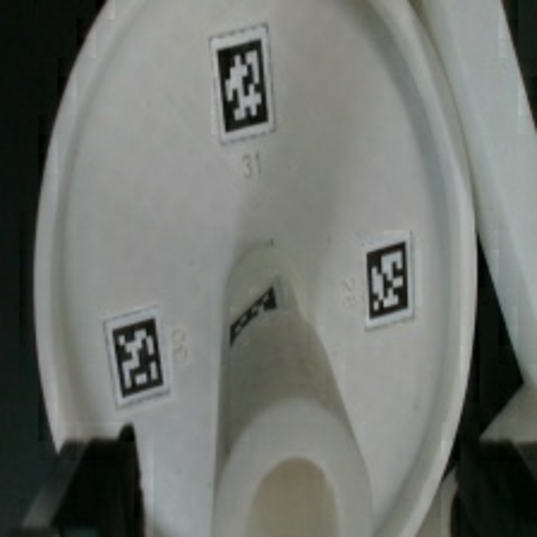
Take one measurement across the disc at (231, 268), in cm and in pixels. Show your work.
Real size ≈ 19.5 cm
Edge pixels: (34, 268), (475, 268)
Size in pixels = 475 − 34 = 441 px
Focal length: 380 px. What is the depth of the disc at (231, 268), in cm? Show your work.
Depth = focal length × real size / size in pixels = 380 × 19.5 / 441 = 16.8 cm
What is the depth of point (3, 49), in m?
0.159
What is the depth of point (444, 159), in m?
0.173
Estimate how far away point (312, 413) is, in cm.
9.1
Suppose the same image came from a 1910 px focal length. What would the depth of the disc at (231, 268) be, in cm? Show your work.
Depth = focal length × real size / size in pixels = 1910 × 19.5 / 441 = 84.5 cm
